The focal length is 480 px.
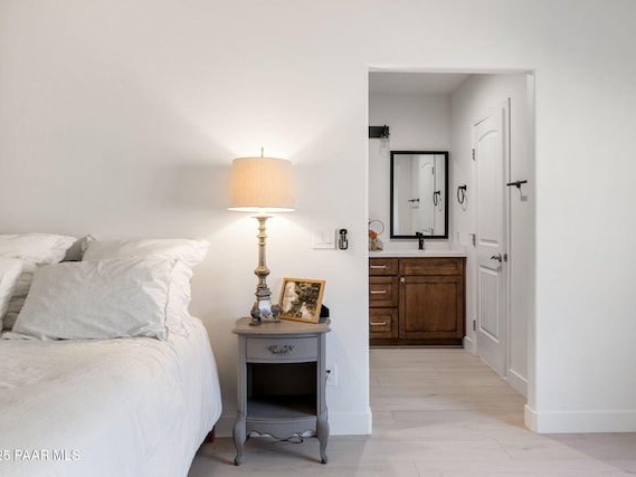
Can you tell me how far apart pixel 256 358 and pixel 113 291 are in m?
0.72

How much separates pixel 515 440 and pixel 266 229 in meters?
1.74

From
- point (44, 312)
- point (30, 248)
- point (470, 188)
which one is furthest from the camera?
point (470, 188)

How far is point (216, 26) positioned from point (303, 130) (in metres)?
0.73

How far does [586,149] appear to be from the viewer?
265 centimetres

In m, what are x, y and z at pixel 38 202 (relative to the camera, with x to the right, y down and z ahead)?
(-1.50, -0.19, 2.63)

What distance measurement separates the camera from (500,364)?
3.68 m

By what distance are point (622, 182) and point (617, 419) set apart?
1.31m

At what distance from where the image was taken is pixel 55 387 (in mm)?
1372

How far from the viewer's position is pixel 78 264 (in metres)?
2.17

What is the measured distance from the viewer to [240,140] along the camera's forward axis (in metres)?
2.66

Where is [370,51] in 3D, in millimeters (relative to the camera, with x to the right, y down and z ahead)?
(289, -1027, 2653)

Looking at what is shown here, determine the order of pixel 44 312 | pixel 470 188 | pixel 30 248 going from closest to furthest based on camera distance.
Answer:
pixel 44 312
pixel 30 248
pixel 470 188

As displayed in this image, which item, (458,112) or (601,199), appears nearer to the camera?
(601,199)

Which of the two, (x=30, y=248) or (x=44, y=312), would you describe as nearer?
(x=44, y=312)

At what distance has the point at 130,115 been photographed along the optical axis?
8.64 feet

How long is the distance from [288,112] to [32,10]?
148 cm

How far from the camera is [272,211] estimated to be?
2671mm

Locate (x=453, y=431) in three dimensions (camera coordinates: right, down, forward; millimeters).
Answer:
(748, 1069, 2659)

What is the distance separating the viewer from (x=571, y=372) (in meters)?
2.65

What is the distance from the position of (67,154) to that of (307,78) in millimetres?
1362

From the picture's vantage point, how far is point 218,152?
105 inches
